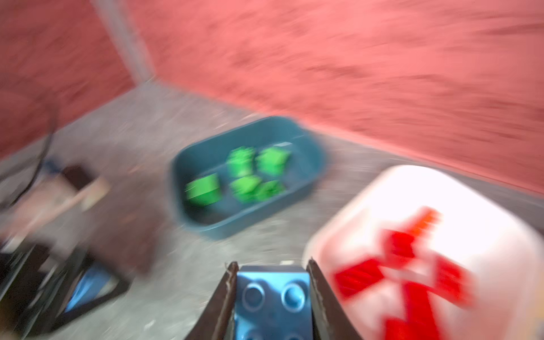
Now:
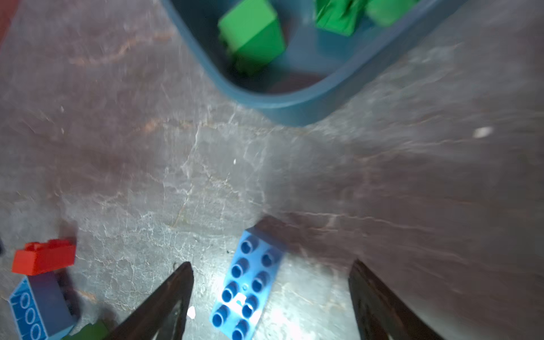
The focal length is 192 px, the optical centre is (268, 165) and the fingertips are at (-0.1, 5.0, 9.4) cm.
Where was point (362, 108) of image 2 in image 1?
[242, 239]
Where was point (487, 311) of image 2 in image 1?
out of view
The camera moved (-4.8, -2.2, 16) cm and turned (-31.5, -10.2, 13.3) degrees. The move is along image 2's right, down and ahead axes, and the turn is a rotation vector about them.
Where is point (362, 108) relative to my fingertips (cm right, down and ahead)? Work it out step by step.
In image 1: (242, 239)
Lens distortion: small
With the camera's turn undone = (242, 239) rotated by (31.5, 10.2, -13.3) degrees = (282, 130)
Parallax in x = 282 - 362 = -80 px
Pixels from centre = 282 - 268 = 14 px
Depth = (focal length × move right - pixels from centre × move ahead) / parallax = (192 × (-4.8) - 14 × 16) / (-80) = (-921.6 - 224) / (-80) = -1145.6 / (-80) = 14.3 cm
Right of the camera ≈ 7.0 cm
Down from the camera ≈ -4.0 cm
From the fingertips = (right, down, depth) - fingertips = (7.0, -4.0, 14.3) - (-0.1, 5.0, 9.4) = (7.1, -9.0, 4.9) cm
Between the fingers? no
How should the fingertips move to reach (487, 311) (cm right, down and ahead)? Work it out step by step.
In image 1: out of view, so can't triangulate
Depth by eye ≈ 10.7 cm
Right of the camera ≈ 12.2 cm
Down from the camera ≈ 7.7 cm
From the fingertips = (right, down, depth) - fingertips = (12.2, 7.7, 10.7) - (-0.1, 5.0, 9.4) = (12.3, 2.7, 1.3) cm
Between the fingers? no
